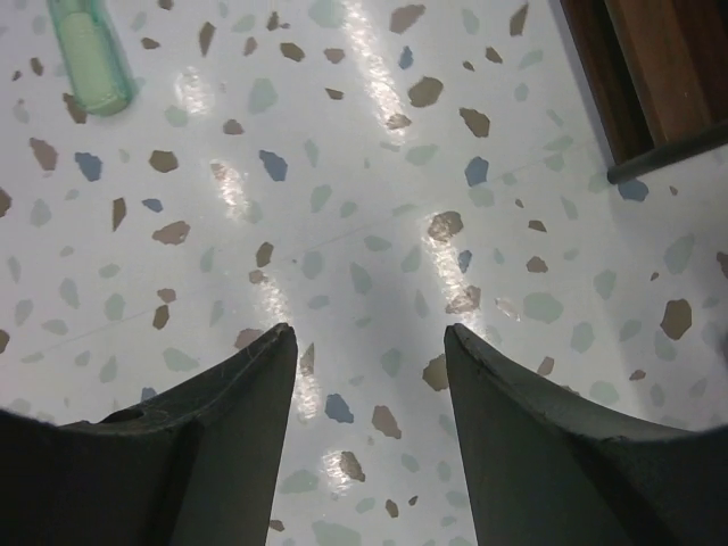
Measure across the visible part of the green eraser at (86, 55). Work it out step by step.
True size ≈ 2.6 cm
Edges: (65, 62), (115, 47)
Size in pixels = √((115 − 65)² + (62 − 47)²) = 52 px
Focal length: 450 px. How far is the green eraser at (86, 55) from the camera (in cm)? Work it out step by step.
Depth = focal length × true size / size in pixels = 450 × 2.6 / 52 = 22.5 cm
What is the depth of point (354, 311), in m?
0.24
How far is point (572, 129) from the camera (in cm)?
23.2
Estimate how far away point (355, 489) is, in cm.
24.2
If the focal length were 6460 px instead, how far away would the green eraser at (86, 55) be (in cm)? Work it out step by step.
Depth = focal length × true size / size in pixels = 6460 × 2.6 / 52 = 323.0 cm
